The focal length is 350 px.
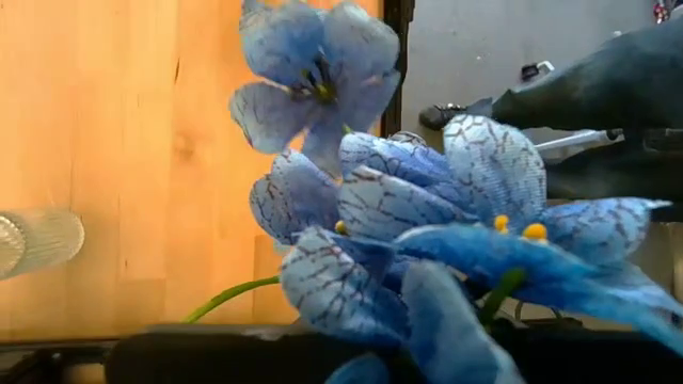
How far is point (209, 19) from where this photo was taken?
38.5cm

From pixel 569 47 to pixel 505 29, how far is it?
0.335 m

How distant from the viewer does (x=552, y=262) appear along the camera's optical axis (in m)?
0.077

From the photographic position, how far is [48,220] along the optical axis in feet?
1.033

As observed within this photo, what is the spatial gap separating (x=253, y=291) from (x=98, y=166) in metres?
0.214

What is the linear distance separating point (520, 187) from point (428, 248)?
3.0cm

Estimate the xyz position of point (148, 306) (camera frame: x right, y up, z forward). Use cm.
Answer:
(-21.5, -12.2, 37.6)

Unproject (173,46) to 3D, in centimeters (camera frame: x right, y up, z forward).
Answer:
(-18.8, 16.4, 37.6)

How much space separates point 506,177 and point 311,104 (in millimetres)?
102

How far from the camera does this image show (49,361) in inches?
12.85

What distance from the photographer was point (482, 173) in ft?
0.289

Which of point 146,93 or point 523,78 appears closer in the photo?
point 146,93

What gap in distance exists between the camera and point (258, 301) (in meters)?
0.404

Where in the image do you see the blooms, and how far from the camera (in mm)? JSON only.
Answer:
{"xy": [428, 218], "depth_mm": 88}

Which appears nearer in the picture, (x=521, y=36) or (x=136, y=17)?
(x=136, y=17)

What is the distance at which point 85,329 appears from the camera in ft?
1.188

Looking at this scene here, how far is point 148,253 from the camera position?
37.5 centimetres

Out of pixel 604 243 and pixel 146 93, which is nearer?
pixel 604 243
